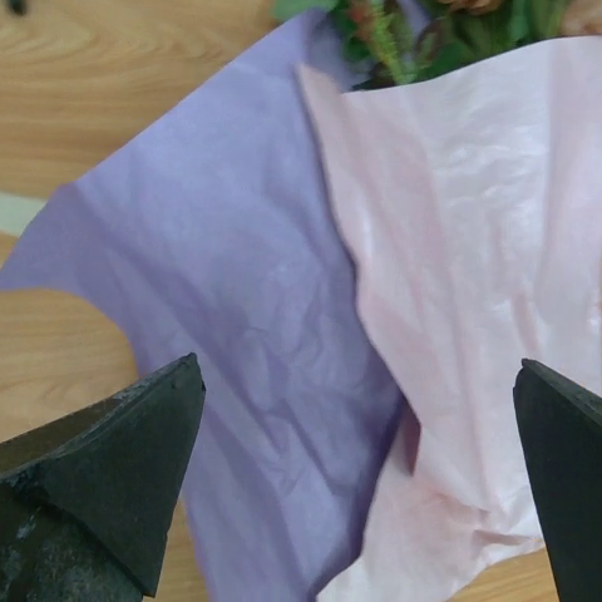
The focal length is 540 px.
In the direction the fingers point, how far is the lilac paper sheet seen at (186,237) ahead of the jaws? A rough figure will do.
11 centimeters

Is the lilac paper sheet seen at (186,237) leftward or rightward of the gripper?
left

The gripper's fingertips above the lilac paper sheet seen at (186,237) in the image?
no

